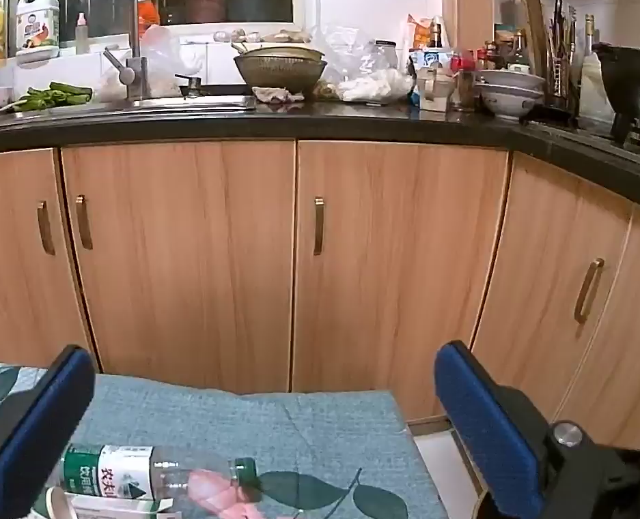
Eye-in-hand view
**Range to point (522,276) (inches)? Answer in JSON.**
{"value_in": 28.5}

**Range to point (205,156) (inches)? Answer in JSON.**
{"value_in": 26.1}

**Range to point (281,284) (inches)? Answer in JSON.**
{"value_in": 30.7}

